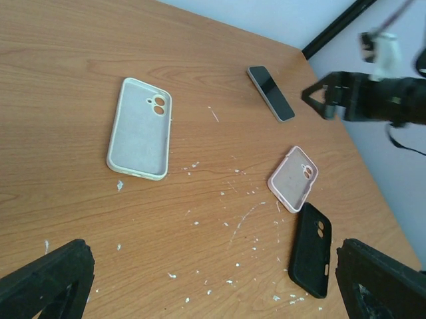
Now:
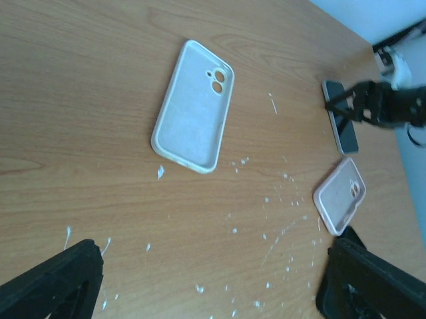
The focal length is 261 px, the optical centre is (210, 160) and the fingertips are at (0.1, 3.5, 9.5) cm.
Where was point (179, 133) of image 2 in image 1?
[130, 152]
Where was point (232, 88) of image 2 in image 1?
[171, 108]
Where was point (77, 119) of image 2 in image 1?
[40, 156]
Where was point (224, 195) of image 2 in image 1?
[181, 195]
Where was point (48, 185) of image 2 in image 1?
[24, 210]
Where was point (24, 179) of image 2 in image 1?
[3, 209]
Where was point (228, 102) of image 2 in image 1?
[170, 120]
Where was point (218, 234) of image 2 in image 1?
[181, 228]
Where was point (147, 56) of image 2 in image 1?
[92, 97]
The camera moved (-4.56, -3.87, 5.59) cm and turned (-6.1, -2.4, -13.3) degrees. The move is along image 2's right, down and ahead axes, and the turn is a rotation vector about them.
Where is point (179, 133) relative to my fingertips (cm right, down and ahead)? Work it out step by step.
In image 1: (130, 152)
Lens distortion: small
Without the rotation = (130, 152) rotated by (6.1, 2.4, 13.3) degrees = (148, 107)
Parallax in x = 148 - 179 = -31 px
Pixels from centre = 148 - 210 = -62 px
Depth = (focal length * move right - pixels from centre * move ahead) / parallax = (261 * (-4.56) - (-62) * 5.59) / (-31) = (-1190.16 - (-346.58)) / (-31) = -843.58 / (-31) = 27.2 cm
Right of the camera = (x - centre x) * depth / focal length = (179 - 210) * 27.2 / 261 = -3.2 cm
Down from the camera = (y - centre y) * depth / focal length = (133 - 160) * 27.2 / 261 = -2.8 cm
Offset = (right, down, depth) - fingertips = (-3.2, -2.8, 27.2) - (0.1, 3.5, 9.5) = (-3.3, -6.3, 17.7) cm
Between the fingers? no
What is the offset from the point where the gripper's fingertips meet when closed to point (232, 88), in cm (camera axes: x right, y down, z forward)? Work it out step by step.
In image 1: (171, 108)
Lens distortion: small
Without the rotation = (171, 108) rotated by (6.1, 2.4, 13.3) degrees = (198, 72)
Parallax in x = 198 - 232 = -34 px
Pixels from centre = 198 - 210 = -12 px
Depth = (focal length * move right - pixels from centre * move ahead) / parallax = (261 * (-4.56) - (-12) * 5.59) / (-34) = (-1190.16 - (-67.08)) / (-34) = -1123.08 / (-34) = 33.0 cm
Right of the camera = (x - centre x) * depth / focal length = (232 - 210) * 33.0 / 261 = 2.8 cm
Down from the camera = (y - centre y) * depth / focal length = (88 - 160) * 33.0 / 261 = -9.1 cm
Offset = (right, down, depth) - fingertips = (2.8, -9.1, 33.0) - (0.1, 3.5, 9.5) = (2.7, -12.6, 23.5) cm
Between the fingers? no
